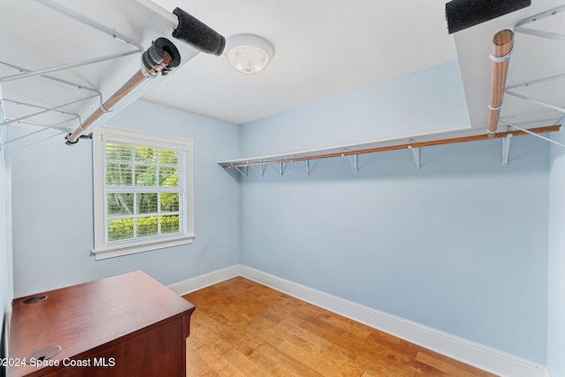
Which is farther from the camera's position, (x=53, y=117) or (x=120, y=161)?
(x=120, y=161)

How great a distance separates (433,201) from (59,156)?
3481mm

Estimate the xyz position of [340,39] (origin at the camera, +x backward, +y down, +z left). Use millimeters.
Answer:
(-1710, -1075, -418)

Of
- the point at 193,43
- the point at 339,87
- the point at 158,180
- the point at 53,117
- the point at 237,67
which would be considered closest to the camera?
the point at 193,43

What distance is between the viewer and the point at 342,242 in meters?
2.68

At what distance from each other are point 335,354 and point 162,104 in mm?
3268

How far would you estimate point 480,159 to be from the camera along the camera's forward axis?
189 cm

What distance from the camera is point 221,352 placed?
2.07 meters

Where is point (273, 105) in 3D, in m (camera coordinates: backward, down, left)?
(-3.03, -1.06, 0.11)

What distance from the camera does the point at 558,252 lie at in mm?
1476

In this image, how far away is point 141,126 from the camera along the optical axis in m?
2.82

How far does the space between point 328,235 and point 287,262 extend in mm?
775

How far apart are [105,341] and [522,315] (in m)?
2.61

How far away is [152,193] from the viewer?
2.98m

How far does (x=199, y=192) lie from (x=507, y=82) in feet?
10.5

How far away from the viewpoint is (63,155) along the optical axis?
7.50 ft

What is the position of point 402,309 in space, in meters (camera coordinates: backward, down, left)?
(-2.27, 1.15, -1.13)

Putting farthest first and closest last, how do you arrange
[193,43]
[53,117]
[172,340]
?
[53,117]
[172,340]
[193,43]

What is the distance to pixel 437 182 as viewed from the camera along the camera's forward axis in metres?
2.09

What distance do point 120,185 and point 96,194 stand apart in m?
0.26

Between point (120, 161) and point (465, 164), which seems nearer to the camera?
point (465, 164)

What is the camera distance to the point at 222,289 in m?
3.29

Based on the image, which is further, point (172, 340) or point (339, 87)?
point (339, 87)
